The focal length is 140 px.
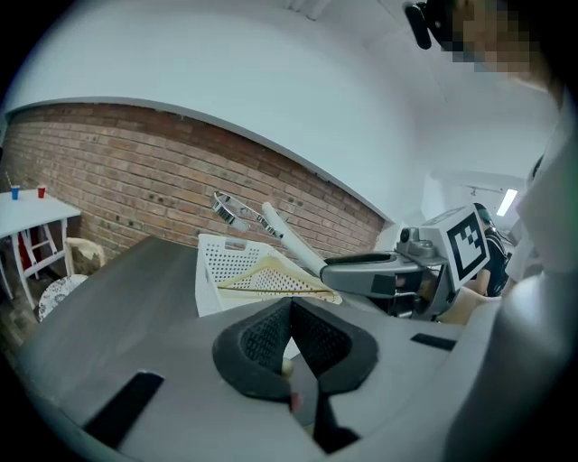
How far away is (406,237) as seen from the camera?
0.474ft

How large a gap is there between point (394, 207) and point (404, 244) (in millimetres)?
1366

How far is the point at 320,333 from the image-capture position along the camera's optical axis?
0.227 ft

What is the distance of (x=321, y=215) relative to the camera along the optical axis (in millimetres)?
995

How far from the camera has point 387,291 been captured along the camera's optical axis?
10.9 cm

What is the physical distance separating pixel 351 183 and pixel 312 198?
0.297 meters

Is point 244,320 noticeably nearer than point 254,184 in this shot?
Yes

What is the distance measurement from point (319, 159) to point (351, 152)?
28.2 centimetres

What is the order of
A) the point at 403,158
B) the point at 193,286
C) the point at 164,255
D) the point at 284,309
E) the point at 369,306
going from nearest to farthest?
the point at 284,309, the point at 369,306, the point at 193,286, the point at 164,255, the point at 403,158

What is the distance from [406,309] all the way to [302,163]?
818 millimetres

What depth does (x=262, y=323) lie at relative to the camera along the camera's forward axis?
0.224 feet

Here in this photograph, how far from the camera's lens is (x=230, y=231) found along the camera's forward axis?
0.764 meters

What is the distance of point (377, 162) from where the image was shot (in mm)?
923

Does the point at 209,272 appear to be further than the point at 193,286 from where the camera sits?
No

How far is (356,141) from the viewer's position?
797 mm

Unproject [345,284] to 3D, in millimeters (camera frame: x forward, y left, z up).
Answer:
(129, -57, -56)

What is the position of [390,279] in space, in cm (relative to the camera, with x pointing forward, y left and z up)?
(10.7, -9.4, -4.6)
